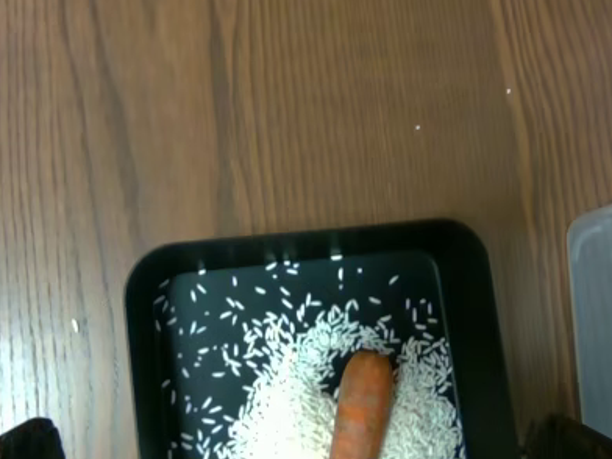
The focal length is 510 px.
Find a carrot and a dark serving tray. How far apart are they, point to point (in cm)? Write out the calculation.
Carrot: at (362, 402), depth ~ 26.0 cm
Dark serving tray: at (430, 250), depth ~ 30.0 cm
Difference in the image plane ~ 9.1 cm
Depth difference = 30.0 - 26.0 = 4.0 cm
Straight-line distance = sqrt(difference in the image plane**2 + depth difference**2) = sqrt(9.1**2 + 4.0**2) = 9.9 cm
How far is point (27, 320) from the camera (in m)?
0.263
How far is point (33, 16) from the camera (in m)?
0.284
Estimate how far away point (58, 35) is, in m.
0.285
